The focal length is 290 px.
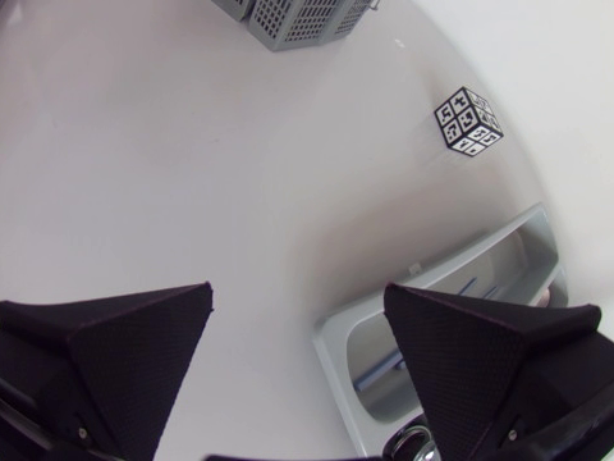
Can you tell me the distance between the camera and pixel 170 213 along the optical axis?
17.3 centimetres

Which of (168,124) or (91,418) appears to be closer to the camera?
(91,418)

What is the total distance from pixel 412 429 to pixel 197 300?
0.19m

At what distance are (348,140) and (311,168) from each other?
0.06 m

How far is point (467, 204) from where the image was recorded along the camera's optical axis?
30.6cm

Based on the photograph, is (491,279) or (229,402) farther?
(491,279)

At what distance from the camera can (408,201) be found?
0.26 metres

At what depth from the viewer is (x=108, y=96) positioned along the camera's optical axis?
173mm

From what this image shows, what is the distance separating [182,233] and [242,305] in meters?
0.06

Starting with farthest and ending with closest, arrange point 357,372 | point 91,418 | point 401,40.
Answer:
point 401,40 → point 357,372 → point 91,418

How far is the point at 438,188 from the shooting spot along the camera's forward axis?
11.37 inches

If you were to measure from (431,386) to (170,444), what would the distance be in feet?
0.51

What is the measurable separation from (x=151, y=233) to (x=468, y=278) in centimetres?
28.6

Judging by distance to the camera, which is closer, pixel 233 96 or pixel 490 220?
pixel 233 96

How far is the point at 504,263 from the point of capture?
11.95 inches

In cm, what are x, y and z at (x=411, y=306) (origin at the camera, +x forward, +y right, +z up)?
(8.6, 3.3, -2.4)

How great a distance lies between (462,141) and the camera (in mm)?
309

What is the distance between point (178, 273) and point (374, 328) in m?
0.14

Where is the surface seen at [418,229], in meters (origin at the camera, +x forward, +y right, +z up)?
(0.256, 0.104, 0.000)

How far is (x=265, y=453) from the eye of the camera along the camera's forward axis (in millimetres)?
146

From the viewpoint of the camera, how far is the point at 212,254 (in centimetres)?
17.6

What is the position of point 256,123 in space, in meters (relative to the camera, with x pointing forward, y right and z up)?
(0.220, -0.041, 0.086)

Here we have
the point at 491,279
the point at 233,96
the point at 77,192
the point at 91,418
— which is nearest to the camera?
the point at 91,418
